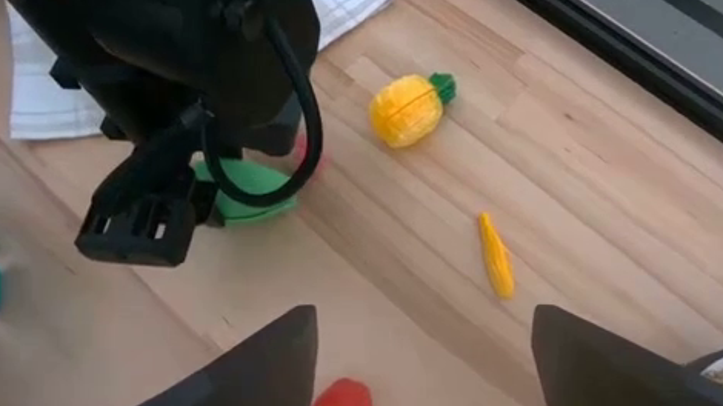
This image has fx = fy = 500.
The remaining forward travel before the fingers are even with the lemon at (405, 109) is 0.280m.
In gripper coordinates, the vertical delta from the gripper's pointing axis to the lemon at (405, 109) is 0.013m up.
